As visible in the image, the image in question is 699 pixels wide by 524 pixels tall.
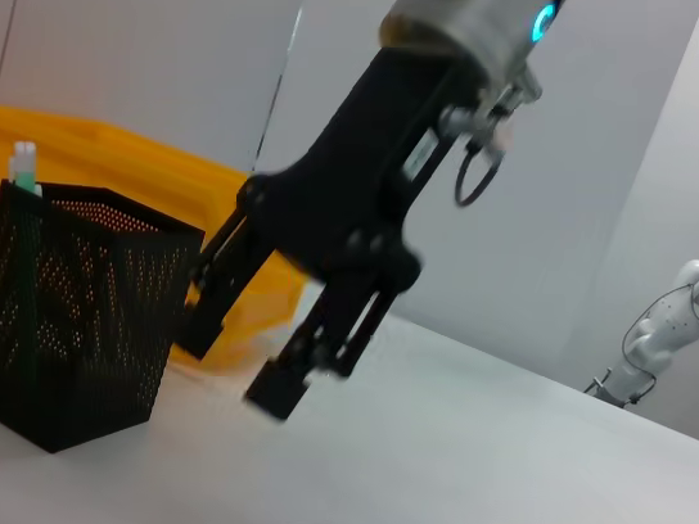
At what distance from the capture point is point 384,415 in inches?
21.76

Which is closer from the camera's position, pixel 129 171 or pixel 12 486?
pixel 12 486

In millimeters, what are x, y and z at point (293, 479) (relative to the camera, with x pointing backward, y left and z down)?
(-413, 30, 116)

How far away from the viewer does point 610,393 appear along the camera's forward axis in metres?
2.10

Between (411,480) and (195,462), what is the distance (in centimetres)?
13.4

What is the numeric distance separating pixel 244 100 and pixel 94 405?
55.4cm

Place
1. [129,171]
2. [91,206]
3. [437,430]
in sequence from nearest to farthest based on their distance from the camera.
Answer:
[91,206] → [129,171] → [437,430]

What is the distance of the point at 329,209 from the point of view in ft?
0.99

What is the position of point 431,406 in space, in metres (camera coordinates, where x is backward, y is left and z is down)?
(-0.605, -0.063, 0.112)

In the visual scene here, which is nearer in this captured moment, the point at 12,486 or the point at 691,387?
the point at 12,486

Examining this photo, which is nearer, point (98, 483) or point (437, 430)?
point (98, 483)

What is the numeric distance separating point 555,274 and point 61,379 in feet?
2.01

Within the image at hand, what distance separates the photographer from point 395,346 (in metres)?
0.75

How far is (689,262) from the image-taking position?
88.49 inches

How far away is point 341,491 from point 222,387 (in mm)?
124

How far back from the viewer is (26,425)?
36.3cm

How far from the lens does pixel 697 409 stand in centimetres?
234.9

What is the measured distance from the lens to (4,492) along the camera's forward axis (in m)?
0.32

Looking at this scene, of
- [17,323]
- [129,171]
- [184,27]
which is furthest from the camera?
[184,27]

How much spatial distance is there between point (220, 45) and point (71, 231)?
18.96 inches

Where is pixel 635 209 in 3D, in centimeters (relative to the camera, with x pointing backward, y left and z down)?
(-247.1, -88.0, -16.0)

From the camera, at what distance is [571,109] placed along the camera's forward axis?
0.83m

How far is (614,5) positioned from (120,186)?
561 millimetres
